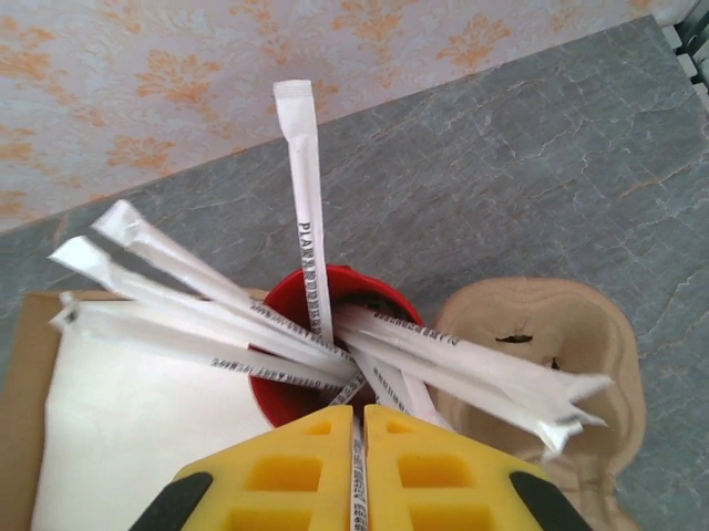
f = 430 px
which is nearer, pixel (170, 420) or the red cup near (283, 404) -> The red cup near (283, 404), I think.
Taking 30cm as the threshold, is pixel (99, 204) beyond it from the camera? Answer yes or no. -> Yes
